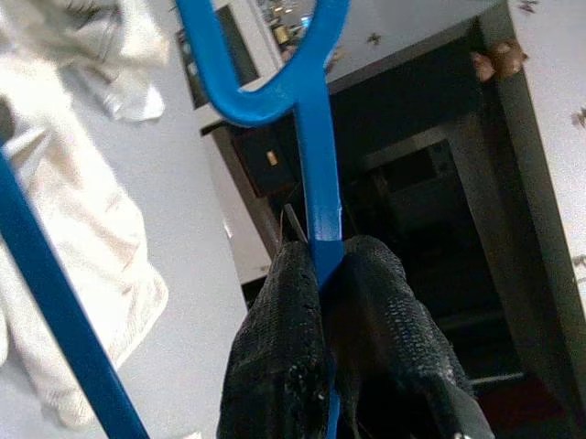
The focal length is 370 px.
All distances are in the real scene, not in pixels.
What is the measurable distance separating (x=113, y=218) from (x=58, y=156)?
101 millimetres

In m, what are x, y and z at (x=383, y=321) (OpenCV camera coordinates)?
(0.016, 0.018, 0.062)

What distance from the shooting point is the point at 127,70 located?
0.431 meters

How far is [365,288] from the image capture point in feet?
0.228

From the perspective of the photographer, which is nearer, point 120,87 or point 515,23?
point 120,87

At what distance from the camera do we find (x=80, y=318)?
0.259 feet

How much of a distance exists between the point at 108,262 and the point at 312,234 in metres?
0.308

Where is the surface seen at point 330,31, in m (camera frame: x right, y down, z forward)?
(0.008, -0.040, 0.078)

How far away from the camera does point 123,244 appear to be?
0.356 meters

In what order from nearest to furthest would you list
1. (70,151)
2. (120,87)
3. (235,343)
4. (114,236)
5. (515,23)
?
(235,343)
(70,151)
(114,236)
(120,87)
(515,23)

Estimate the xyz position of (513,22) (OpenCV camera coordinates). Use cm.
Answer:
(76.7, -67.0, 125.2)

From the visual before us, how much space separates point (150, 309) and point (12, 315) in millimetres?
202

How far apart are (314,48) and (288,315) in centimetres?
5.6

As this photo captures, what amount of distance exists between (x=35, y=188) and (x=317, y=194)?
0.221 metres

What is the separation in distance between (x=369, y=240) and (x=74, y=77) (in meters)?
0.459

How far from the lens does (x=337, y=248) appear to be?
0.271ft

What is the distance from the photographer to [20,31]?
349 millimetres

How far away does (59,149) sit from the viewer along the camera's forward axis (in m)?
0.253

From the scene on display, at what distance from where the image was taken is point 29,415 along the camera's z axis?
23.2cm

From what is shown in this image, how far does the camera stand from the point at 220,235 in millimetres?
692

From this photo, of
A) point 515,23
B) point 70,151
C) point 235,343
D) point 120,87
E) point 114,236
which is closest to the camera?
point 235,343

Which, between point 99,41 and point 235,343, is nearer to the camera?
point 235,343

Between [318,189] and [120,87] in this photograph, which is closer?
[318,189]
